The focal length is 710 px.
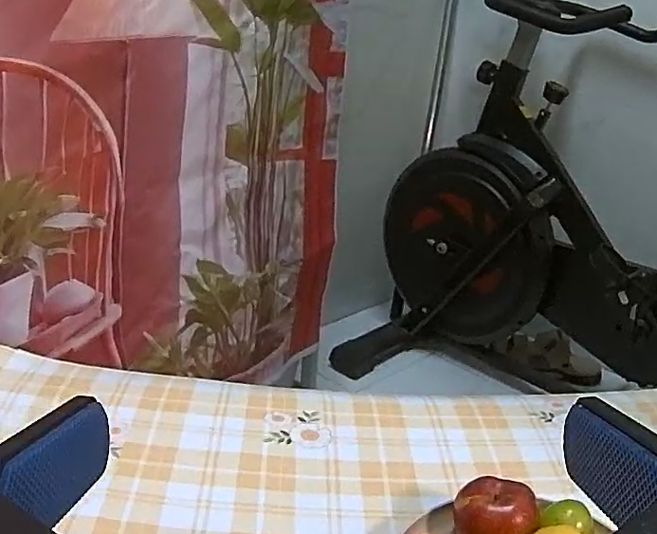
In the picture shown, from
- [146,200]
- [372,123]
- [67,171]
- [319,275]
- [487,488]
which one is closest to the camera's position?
[487,488]

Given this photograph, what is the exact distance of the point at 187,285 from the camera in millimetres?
1032

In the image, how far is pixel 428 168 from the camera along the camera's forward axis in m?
1.663

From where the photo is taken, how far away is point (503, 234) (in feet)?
5.006

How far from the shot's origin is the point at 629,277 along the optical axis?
1188 mm

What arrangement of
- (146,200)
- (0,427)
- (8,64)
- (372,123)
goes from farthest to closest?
(372,123), (146,200), (8,64), (0,427)

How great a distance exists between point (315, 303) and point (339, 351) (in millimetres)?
406

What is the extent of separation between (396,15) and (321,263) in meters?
0.789

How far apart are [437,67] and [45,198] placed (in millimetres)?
1339

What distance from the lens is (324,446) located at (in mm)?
631

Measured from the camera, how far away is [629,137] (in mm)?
1570

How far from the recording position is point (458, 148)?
159.5cm

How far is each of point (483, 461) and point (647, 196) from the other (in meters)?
1.173

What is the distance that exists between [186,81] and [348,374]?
95.4 cm

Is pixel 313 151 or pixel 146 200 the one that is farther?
pixel 313 151

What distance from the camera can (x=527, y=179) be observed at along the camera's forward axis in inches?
58.24

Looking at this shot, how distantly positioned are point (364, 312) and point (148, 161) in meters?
1.111

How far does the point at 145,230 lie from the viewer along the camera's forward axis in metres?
0.926

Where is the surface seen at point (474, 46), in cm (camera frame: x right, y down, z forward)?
(39.3, -59.0, 181.7)

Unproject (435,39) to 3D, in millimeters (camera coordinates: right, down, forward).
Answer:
(289, -613, 1832)

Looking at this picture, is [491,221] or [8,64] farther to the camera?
[491,221]

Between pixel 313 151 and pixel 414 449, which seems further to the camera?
pixel 313 151

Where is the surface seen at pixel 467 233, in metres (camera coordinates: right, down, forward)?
(0.320, -0.075, 1.610)
